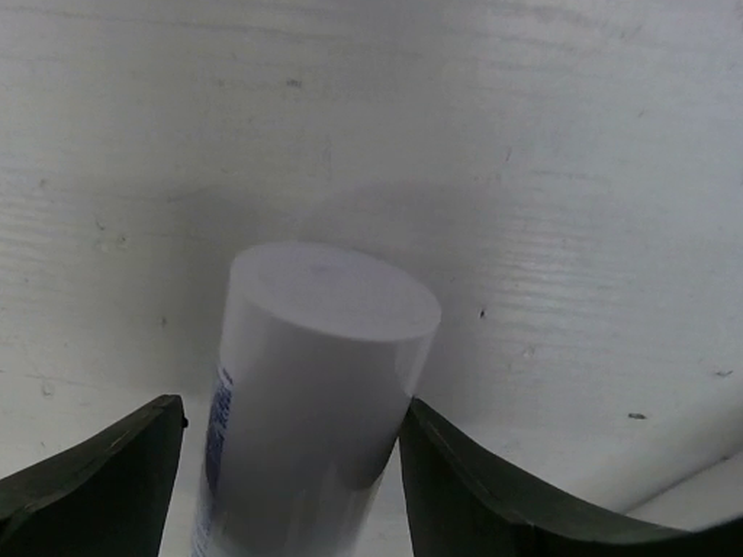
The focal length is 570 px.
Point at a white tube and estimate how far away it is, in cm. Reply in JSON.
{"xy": [328, 327], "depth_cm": 9.7}
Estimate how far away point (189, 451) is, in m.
0.170
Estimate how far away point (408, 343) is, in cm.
10.1
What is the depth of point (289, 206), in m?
0.129
